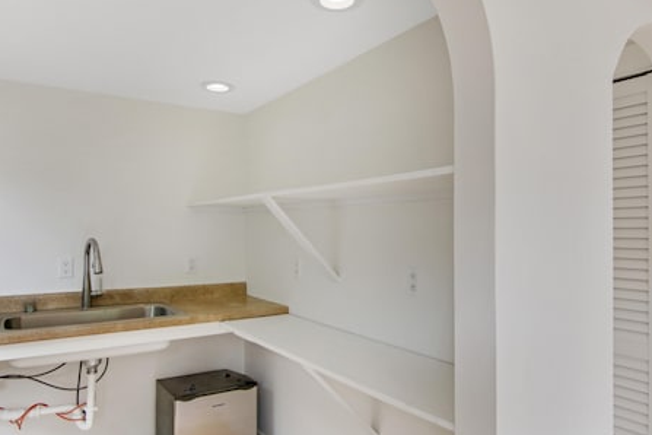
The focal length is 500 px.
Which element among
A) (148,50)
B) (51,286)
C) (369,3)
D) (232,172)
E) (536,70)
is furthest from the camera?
(232,172)

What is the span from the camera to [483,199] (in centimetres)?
107

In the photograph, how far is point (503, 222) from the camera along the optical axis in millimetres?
1061

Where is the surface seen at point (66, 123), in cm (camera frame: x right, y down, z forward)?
(-143, -52, 283)

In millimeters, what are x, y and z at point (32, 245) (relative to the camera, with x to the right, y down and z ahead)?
(-1551, 153, 2728)

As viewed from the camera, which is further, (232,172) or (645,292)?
(232,172)

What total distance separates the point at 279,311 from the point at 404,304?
38.4 inches

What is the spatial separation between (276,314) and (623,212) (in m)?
1.73

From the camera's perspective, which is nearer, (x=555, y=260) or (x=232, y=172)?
(x=555, y=260)

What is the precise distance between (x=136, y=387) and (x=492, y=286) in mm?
2485

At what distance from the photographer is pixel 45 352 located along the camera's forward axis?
216cm

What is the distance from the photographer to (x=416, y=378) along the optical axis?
5.16ft

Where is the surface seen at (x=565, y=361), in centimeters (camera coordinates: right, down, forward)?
(59, 35, 120)

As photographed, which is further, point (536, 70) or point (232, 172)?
point (232, 172)

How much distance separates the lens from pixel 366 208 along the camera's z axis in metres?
2.19

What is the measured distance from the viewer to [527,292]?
1.10 m

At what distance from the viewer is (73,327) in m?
2.24

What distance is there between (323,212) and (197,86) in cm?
99

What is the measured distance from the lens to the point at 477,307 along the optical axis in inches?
42.5

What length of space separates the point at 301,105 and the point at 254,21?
80cm

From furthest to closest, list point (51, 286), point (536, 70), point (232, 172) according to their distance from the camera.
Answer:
point (232, 172) > point (51, 286) > point (536, 70)

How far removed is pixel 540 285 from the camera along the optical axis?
114cm

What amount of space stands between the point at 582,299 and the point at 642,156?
91 centimetres
